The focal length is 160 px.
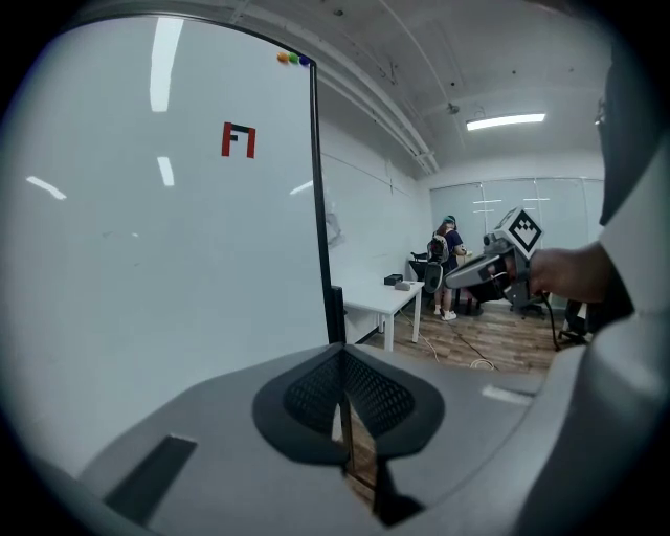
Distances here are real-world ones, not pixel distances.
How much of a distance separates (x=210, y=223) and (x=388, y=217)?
239.8 centimetres

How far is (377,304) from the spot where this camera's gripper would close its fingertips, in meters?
1.21

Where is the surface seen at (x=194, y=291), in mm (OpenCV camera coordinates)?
(-164, 28, 145)

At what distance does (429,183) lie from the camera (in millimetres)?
2992

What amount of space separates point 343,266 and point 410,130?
2.10 meters

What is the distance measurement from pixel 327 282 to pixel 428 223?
368.5 cm

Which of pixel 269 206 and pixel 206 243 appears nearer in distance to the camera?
pixel 206 243

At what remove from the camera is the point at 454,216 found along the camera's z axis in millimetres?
2786

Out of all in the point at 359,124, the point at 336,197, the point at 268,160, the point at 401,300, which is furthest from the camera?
the point at 359,124

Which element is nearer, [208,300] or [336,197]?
[208,300]

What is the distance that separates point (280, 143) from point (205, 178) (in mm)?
130

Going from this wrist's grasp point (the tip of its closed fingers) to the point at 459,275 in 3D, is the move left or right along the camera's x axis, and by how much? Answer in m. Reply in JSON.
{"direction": "right", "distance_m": 0.204}

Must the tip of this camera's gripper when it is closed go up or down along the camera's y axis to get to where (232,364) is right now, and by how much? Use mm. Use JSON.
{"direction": "down", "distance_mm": 80}

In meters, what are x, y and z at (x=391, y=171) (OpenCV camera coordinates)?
(0.908, -1.612, 2.333)

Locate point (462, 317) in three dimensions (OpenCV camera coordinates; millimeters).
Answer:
(2028, 817, 2102)

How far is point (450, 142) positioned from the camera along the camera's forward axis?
2.41 meters

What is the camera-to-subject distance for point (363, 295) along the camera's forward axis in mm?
1461

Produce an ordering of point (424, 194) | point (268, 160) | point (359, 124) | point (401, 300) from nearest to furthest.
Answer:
1. point (268, 160)
2. point (401, 300)
3. point (359, 124)
4. point (424, 194)

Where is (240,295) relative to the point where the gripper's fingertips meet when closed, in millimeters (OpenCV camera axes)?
(-133, -16, 75)

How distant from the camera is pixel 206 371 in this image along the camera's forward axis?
14.8 cm

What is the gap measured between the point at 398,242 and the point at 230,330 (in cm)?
261.1

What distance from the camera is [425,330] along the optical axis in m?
1.99

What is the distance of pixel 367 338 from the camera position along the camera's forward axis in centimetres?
198.7

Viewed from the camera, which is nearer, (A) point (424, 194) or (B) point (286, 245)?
(B) point (286, 245)

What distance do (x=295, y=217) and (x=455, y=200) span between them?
12.431 ft

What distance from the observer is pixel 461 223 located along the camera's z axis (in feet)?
8.94

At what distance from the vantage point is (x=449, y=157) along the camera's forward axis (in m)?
2.55
